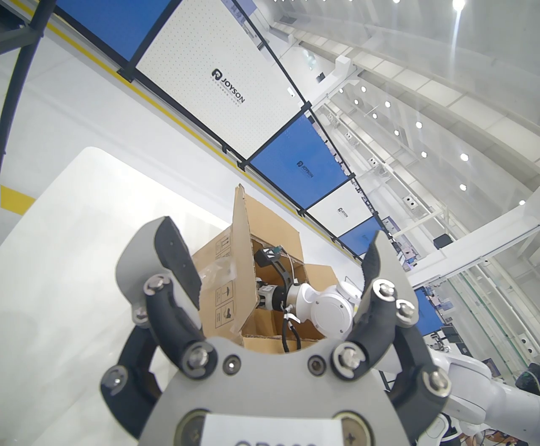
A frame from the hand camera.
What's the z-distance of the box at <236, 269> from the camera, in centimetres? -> 36.1
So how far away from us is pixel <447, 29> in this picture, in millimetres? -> 3301
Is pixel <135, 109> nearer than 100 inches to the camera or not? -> Yes.
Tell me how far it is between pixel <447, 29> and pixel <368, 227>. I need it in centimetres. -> 408.8
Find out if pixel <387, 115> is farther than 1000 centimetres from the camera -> No.
